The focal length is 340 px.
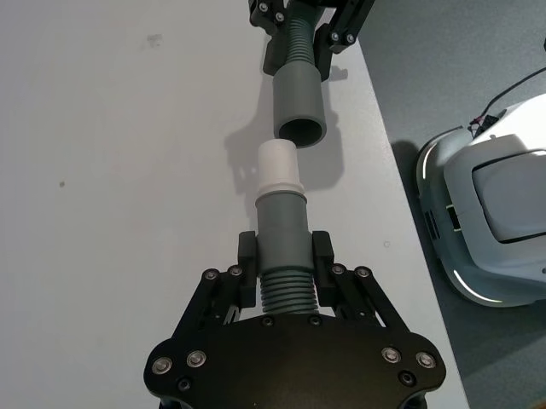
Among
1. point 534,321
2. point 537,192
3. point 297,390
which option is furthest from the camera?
point 534,321

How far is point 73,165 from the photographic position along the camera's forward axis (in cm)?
30.7

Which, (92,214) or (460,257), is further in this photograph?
(460,257)

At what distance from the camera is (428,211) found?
87.6 cm

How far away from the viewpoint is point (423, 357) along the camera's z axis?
0.105 m

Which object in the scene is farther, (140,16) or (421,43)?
(421,43)

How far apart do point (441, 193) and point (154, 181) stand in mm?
734

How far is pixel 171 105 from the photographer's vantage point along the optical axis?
0.300 meters

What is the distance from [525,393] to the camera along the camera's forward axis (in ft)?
2.761

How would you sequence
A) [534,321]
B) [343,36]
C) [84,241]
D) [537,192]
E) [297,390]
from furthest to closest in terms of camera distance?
[534,321], [537,192], [84,241], [343,36], [297,390]

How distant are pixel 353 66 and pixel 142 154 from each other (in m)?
0.201

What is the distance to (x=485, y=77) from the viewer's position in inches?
39.58

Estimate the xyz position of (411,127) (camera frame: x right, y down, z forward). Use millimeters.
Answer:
(416, -233, 996)

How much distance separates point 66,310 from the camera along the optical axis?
0.278 metres

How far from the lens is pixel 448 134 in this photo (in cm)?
88.6

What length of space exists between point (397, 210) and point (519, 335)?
87.2cm

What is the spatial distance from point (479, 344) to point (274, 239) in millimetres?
957

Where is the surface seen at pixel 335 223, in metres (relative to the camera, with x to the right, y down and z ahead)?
(0.051, 0.015, 0.273)

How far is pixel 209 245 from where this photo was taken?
0.912 ft

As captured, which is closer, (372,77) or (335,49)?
(335,49)

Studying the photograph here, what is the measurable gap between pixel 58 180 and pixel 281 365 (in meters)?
0.297

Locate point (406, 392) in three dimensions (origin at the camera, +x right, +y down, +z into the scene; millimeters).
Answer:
(38, 53, 94)

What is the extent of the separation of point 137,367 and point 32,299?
11.2 cm
